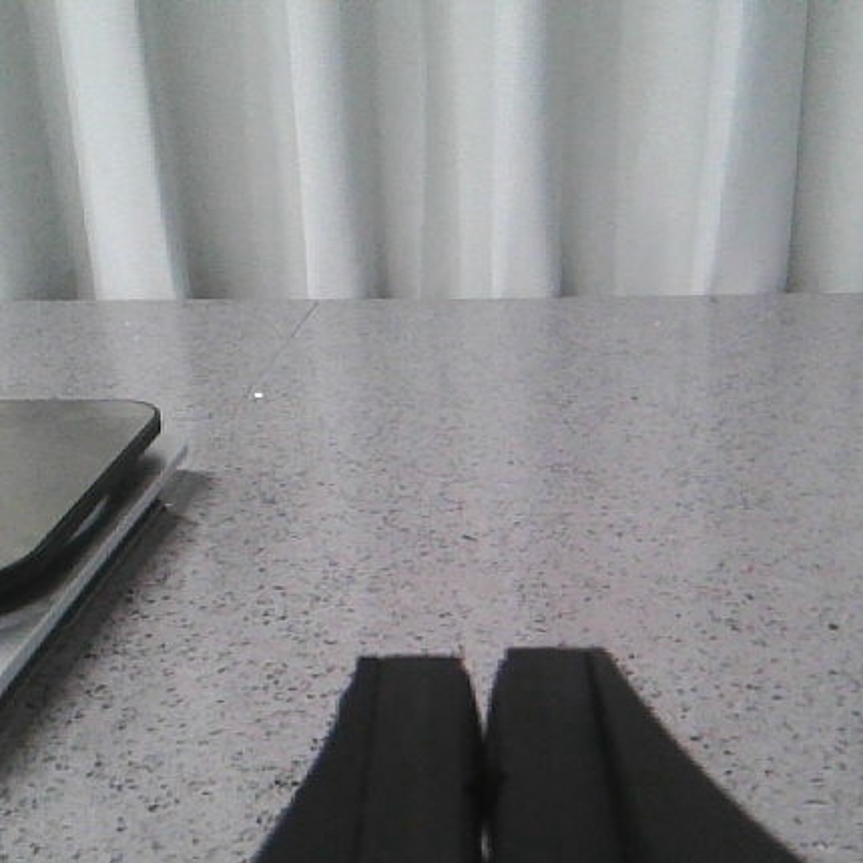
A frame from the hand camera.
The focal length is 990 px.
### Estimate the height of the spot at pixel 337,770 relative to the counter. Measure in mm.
114

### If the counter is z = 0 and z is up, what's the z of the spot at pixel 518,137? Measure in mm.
107

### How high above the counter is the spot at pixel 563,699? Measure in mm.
111

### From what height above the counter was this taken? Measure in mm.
172

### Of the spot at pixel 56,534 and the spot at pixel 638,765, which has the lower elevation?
spot at pixel 56,534

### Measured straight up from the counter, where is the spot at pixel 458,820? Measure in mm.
115

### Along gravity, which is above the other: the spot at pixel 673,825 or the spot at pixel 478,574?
spot at pixel 673,825

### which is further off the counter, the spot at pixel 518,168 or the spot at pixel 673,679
spot at pixel 518,168

